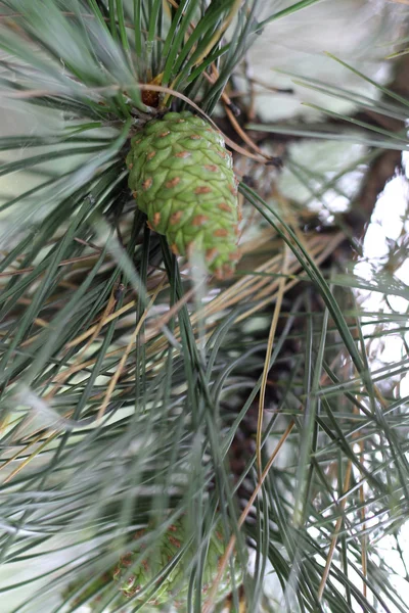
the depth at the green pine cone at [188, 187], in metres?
The green pine cone at [188, 187] sits about 0.340m away.

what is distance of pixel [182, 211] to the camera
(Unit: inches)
Pixel [182, 211] sits about 13.2in away.

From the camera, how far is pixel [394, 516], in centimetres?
It's 39.3cm away.

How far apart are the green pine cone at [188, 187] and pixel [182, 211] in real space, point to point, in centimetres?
My estimate is 1.3cm.

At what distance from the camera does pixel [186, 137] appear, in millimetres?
Roughly 354mm.

